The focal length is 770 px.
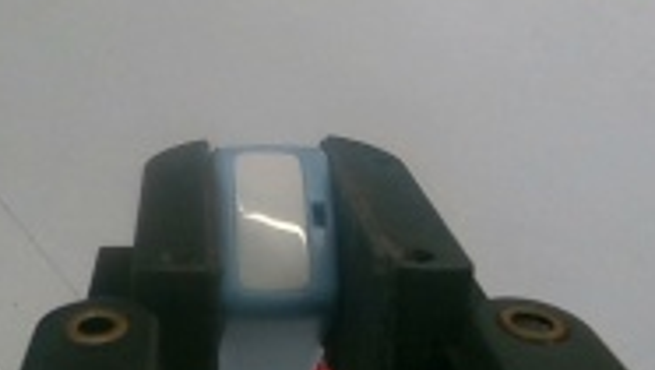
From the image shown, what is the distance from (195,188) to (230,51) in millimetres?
270

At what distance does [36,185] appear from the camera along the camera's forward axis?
11.27 inches

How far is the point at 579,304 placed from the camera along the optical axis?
255 millimetres

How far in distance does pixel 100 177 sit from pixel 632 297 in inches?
7.39

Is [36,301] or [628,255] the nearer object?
[36,301]

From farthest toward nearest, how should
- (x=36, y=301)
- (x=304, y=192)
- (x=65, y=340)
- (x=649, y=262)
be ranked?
(x=649, y=262) > (x=36, y=301) > (x=304, y=192) > (x=65, y=340)

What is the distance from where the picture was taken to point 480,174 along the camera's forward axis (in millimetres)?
294

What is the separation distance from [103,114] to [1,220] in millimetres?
68

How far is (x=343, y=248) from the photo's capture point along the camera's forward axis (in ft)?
0.290

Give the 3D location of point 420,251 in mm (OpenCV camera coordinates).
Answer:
(9, 7, 79)

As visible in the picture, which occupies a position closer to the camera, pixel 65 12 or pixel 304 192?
pixel 304 192

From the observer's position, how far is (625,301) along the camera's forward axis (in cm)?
25.6

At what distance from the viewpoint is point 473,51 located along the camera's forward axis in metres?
0.351

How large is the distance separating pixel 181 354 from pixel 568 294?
203mm

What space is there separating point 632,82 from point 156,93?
19.7 cm

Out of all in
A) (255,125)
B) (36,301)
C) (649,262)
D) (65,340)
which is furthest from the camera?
(255,125)

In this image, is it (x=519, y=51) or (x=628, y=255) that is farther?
(x=519, y=51)

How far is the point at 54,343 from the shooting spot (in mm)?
65

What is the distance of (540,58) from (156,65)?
6.61 inches

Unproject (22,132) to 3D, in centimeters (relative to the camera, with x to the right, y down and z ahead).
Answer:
(-12.9, -2.2, 30.7)

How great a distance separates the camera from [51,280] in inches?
9.97

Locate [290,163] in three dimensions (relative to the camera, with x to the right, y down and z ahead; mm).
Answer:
(-5, -3, 94)

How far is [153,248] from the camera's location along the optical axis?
0.250 feet
